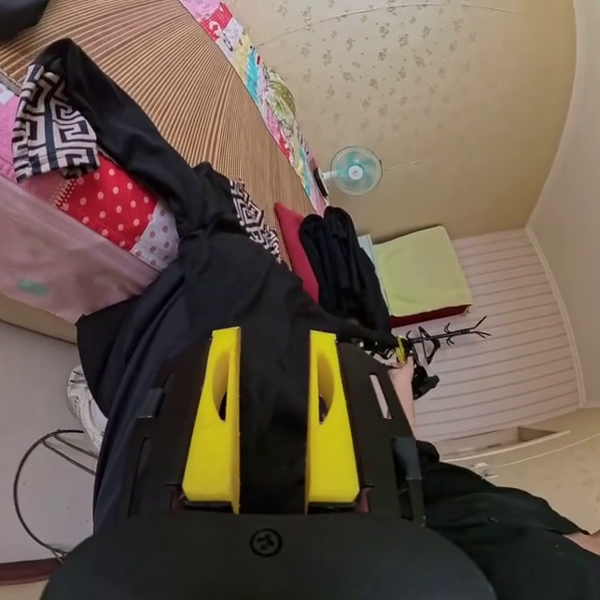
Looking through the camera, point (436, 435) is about 2.57 m away.
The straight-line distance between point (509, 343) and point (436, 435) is 1.41 m.
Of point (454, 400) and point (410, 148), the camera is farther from point (454, 400).
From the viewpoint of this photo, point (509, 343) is 2.61 m away.
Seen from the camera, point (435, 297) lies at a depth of 2.82 m.
